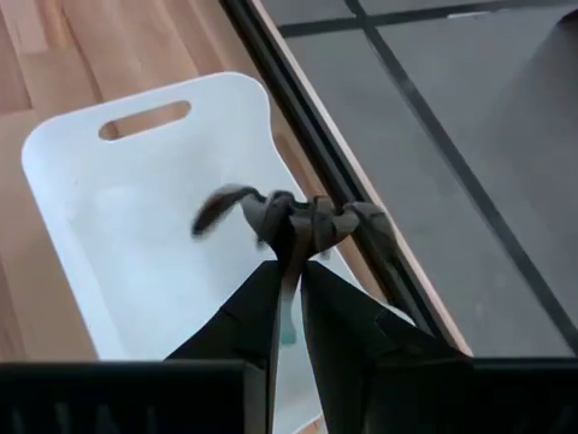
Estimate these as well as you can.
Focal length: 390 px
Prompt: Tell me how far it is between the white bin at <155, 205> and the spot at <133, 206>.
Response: around 1.5 cm

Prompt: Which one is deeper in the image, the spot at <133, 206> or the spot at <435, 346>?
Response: the spot at <133, 206>

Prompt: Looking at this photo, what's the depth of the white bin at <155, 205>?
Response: around 25.9 cm

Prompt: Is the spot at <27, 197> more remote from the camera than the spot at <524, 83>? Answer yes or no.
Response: no

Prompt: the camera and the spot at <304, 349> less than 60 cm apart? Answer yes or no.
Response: yes

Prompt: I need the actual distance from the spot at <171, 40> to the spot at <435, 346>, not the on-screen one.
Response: around 34.5 cm

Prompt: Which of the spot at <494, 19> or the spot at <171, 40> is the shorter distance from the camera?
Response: the spot at <171, 40>

